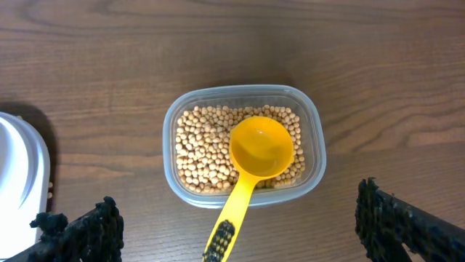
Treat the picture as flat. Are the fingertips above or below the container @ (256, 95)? below
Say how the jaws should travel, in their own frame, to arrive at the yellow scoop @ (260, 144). right 3.1cm, down 4.6cm and forward 14.9cm
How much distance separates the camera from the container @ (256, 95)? about 25.6cm
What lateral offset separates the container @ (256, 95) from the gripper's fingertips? right 2.7cm
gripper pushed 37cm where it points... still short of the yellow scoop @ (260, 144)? no
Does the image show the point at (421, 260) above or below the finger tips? below
